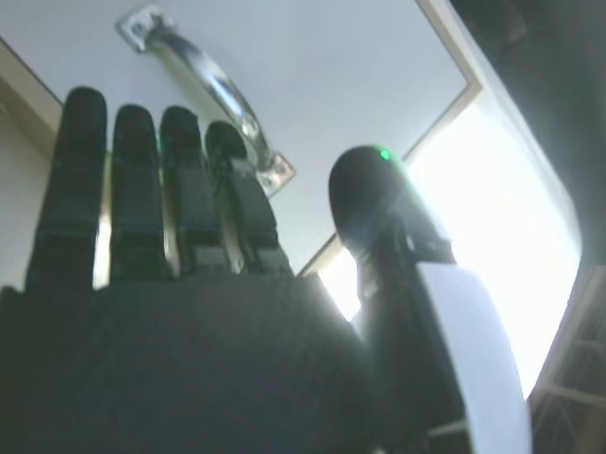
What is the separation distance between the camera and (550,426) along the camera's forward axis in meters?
2.222

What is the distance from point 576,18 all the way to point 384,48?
1.931ft

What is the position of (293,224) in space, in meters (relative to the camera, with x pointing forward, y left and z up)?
(0.254, 0.007, 0.002)

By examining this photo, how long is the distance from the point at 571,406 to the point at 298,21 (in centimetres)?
282.4

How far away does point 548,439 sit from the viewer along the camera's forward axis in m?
2.179

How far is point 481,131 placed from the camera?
62.0 cm

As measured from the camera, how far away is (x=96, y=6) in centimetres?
20.1

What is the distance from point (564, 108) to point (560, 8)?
18.4 centimetres

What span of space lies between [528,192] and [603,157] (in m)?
0.224

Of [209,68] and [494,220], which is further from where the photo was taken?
[494,220]

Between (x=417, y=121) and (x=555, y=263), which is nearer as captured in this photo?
(x=417, y=121)

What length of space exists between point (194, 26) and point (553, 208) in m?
0.716

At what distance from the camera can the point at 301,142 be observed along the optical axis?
0.848 feet

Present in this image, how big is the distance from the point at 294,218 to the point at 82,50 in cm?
16.0

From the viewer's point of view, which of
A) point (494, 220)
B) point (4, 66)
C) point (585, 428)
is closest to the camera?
point (4, 66)

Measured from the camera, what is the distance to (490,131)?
2.069 feet

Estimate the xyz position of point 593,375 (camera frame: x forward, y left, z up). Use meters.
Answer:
(2.284, -1.784, -0.907)

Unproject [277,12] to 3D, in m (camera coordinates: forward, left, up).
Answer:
(0.254, 0.017, 0.148)

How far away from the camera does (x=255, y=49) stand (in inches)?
9.66

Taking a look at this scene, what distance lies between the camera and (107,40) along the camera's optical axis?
0.203m

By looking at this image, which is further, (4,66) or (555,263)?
(555,263)

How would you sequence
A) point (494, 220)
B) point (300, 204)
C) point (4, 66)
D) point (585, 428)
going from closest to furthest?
point (4, 66), point (300, 204), point (494, 220), point (585, 428)

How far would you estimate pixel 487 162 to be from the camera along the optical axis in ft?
2.034
